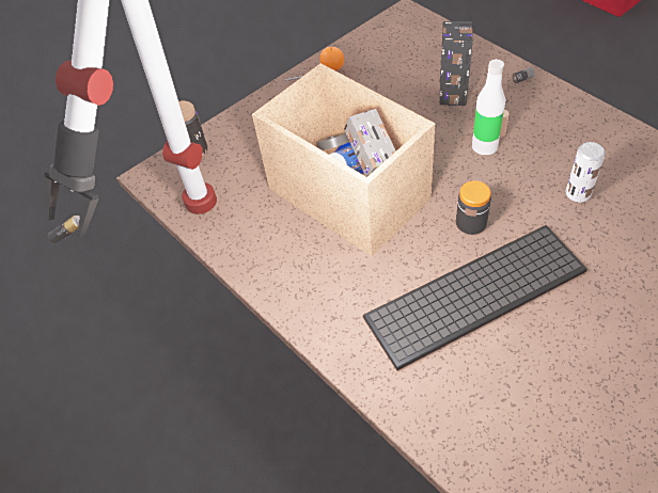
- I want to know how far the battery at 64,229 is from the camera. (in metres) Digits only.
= 1.11
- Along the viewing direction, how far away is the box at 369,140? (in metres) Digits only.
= 1.25
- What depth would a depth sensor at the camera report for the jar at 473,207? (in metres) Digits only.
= 1.30
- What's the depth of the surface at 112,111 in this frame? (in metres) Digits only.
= 2.80
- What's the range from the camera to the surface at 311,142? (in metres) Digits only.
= 1.50
